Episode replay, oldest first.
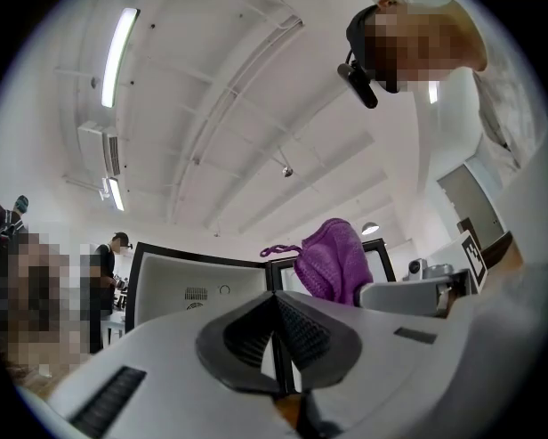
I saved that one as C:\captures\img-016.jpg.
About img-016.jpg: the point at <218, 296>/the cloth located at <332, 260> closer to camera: the cloth located at <332, 260>
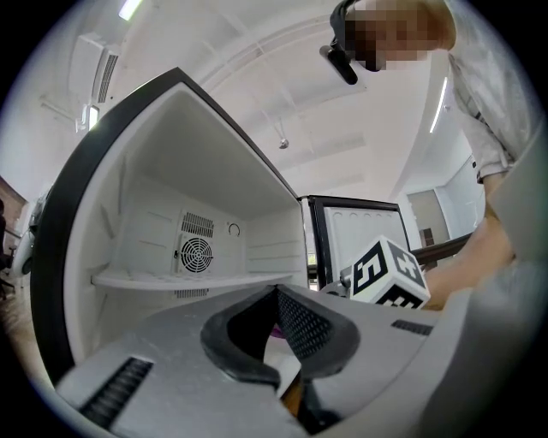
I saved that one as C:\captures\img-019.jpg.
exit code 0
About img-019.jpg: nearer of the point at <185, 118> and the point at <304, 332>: the point at <304, 332>
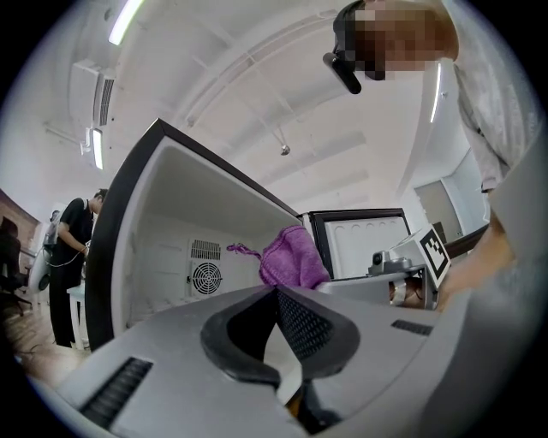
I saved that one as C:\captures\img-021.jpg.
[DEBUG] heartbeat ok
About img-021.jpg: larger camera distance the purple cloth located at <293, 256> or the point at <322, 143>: the point at <322, 143>
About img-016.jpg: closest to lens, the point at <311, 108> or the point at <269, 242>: the point at <311, 108>
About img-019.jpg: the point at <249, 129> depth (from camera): 226 cm
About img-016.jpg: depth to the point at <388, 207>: 367 cm
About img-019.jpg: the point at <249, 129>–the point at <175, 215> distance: 269 cm
